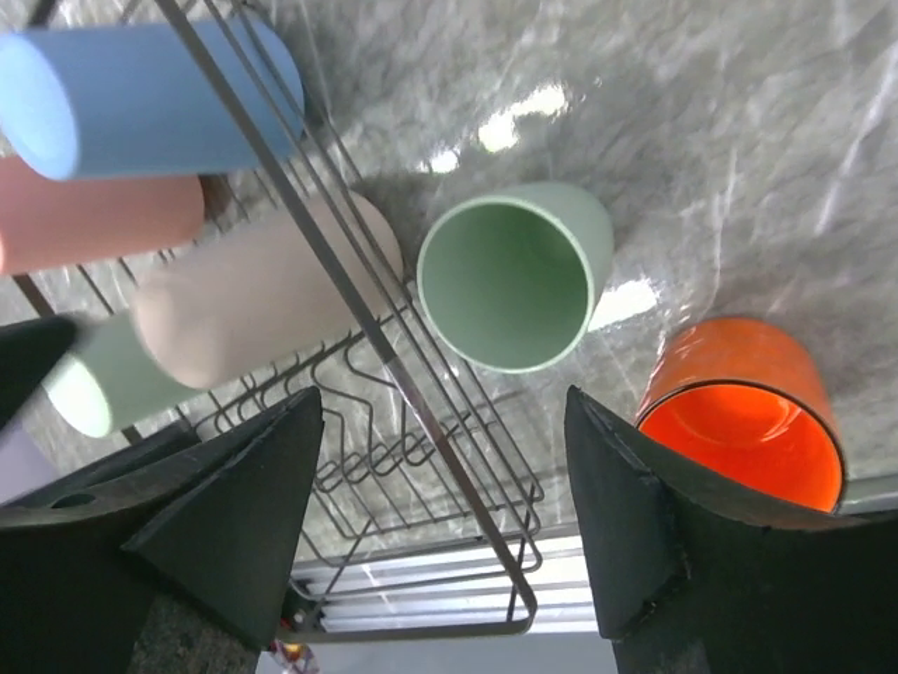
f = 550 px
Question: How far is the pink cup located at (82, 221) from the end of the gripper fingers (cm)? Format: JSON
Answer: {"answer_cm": 29.7}

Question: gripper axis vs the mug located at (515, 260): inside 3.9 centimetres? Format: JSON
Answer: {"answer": false}

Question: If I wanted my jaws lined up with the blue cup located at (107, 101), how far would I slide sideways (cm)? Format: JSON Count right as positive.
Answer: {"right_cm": -14.9}

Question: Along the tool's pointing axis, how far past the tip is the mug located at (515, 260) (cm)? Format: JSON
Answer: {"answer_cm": 14.2}

